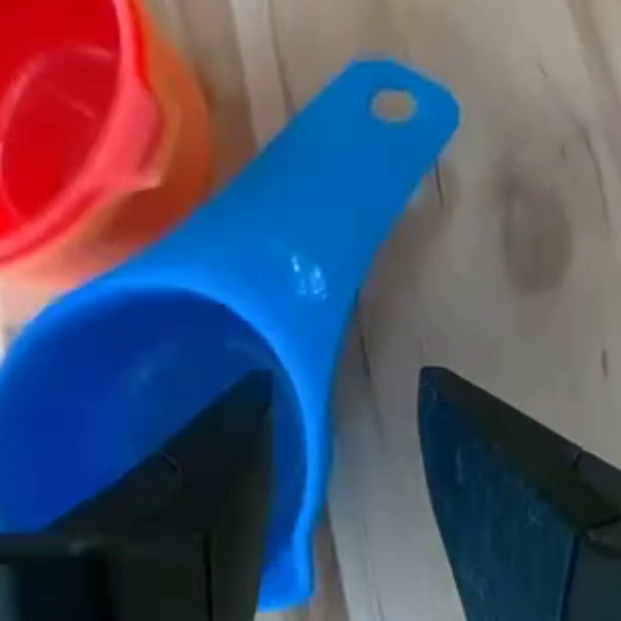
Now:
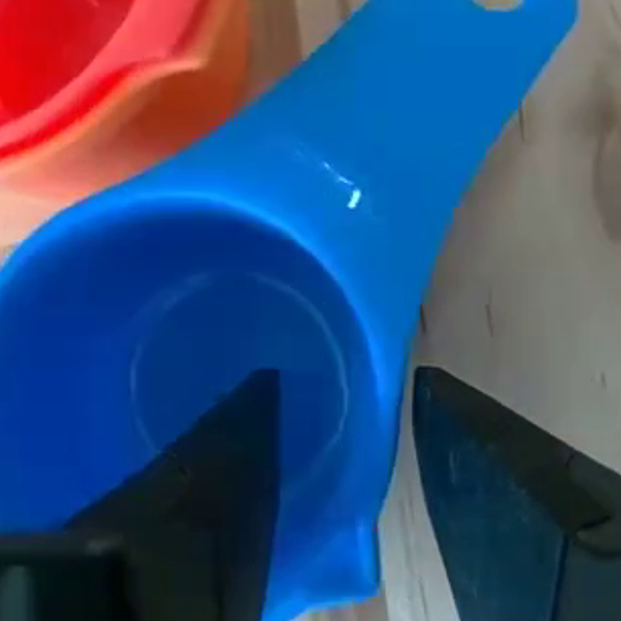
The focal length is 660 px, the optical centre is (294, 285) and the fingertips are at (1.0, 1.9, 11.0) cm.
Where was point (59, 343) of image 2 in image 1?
[60, 404]
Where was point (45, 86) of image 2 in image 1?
[47, 197]
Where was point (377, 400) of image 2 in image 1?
[305, 438]
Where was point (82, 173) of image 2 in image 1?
[74, 266]
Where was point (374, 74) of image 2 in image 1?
[297, 177]
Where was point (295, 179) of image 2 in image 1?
[242, 263]
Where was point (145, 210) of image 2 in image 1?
[123, 294]
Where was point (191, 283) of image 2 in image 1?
[162, 350]
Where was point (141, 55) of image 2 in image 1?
[113, 175]
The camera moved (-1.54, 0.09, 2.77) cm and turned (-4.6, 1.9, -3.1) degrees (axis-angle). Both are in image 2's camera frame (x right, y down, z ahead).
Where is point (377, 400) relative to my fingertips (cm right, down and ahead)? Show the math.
Match in image 1: (305, 438)
Lens distortion: small
Without the rotation = (305, 438) rotated by (4.6, -1.9, 3.1) degrees = (276, 383)
Shift in x = 276 − 377 = -101 px
Pixels from centre = 276 − 294 = -18 px
Depth = (focal length × move right − pixels from centre × move ahead) ÷ shift = (660 × (-1.54) − (-18) × 2.77) ÷ (-101) = (-1016.4 − (-49.86)) ÷ (-101) = -966.54 ÷ (-101) = 9.6 cm
Right of the camera = (x − centre x) × depth ÷ focal length = (377 − 294) × 9.6 ÷ 660 = 1.2 cm
Down from the camera = (y − centre y) × depth ÷ focal length = (400 − 285) × 9.6 ÷ 660 = 1.7 cm
From the fingertips = (right, down, depth) − fingertips = (1.2, 1.7, 9.6) − (1.0, 1.9, 11.0) = (0.2, -0.2, -1.4) cm
Would closing now pinch that exact spot? yes
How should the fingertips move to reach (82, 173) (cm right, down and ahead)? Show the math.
Match in image 1: (74, 266)
Lens distortion: small
Without the rotation = (74, 266) rotated by (4.6, -1.9, 3.1) degrees = (51, 199)
Shift in x = 51 − 82 = -31 px
Pixels from centre = 51 − 294 = -243 px
Depth = (focal length × move right − pixels from centre × move ahead) ÷ shift = (660 × (-1.54) − (-243) × 2.77) ÷ (-31) = (-1016.4 − (-673.11)) ÷ (-31) = -343.29 ÷ (-31) = 11.1 cm
Right of the camera = (x − centre x) × depth ÷ focal length = (82 − 294) × 11.1 ÷ 660 = -3.6 cm
Down from the camera = (y − centre y) × depth ÷ focal length = (173 − 285) × 11.1 ÷ 660 = -1.9 cm
From the fingertips = (right, down, depth) − fingertips = (-3.6, -1.9, 11.1) − (1.0, 1.9, 11.0) = (-4.6, -3.8, 0.1) cm
Would closing now pinch that exact spot? no
